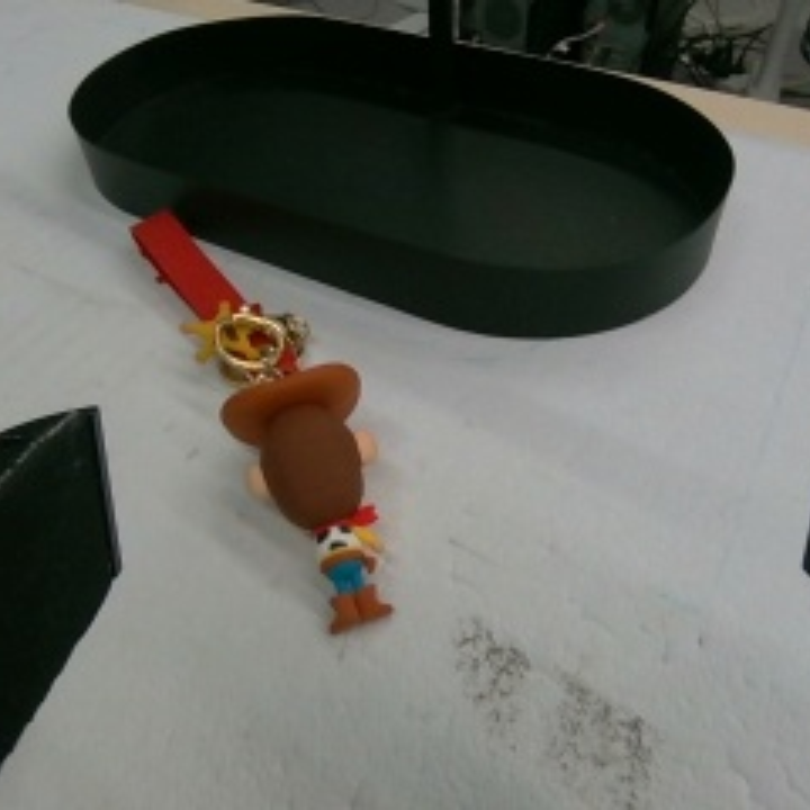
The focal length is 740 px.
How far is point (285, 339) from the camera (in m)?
0.244
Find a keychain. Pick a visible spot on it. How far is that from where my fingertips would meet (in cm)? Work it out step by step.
Where the fingertips would meet: at (438, 446), depth ≈ 11.2 cm
Keychain: at (288, 406), depth ≈ 20.0 cm
Forward = object depth − fingertip depth = 20.0 − 11.2 = 8.8 cm
Right of the fingertips ≈ -3.4 cm
Down from the fingertips ≈ -0.6 cm
Distance = √(forward² + right² + down²) = √(8.8² + (-3.4)² + (-0.6)²) = 9.5 cm
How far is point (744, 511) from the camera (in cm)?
20.1
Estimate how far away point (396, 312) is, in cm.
26.7
